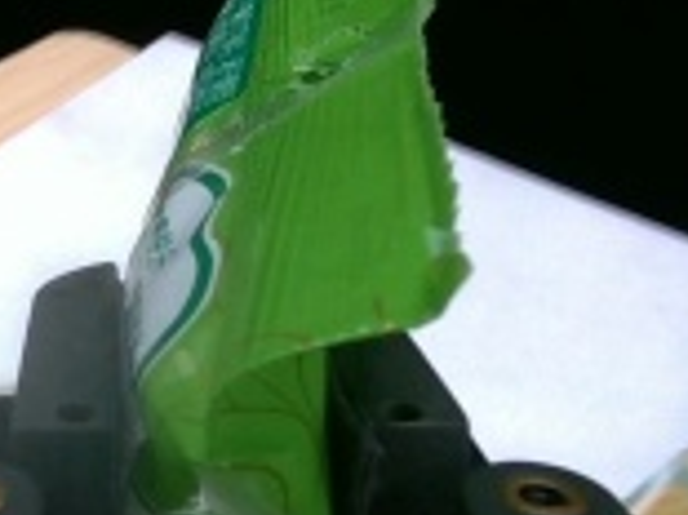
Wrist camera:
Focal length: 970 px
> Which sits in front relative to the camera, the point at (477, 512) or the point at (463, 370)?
the point at (477, 512)
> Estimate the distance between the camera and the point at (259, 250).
approx. 7.9 cm
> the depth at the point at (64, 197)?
approx. 40.9 cm
